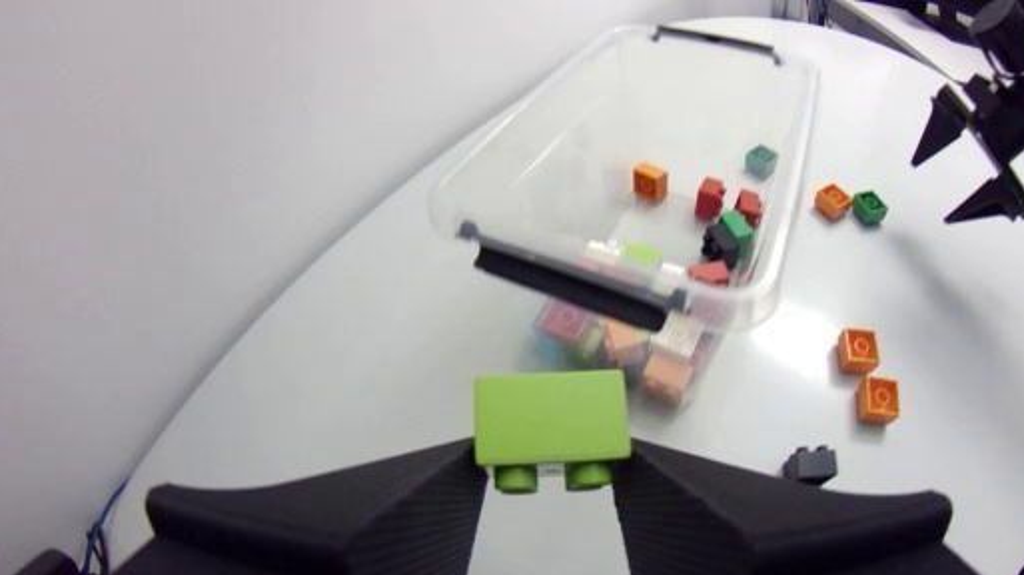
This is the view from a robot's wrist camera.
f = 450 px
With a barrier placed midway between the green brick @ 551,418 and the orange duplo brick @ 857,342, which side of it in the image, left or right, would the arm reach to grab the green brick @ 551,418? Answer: left
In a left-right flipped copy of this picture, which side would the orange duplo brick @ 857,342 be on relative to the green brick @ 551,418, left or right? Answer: left
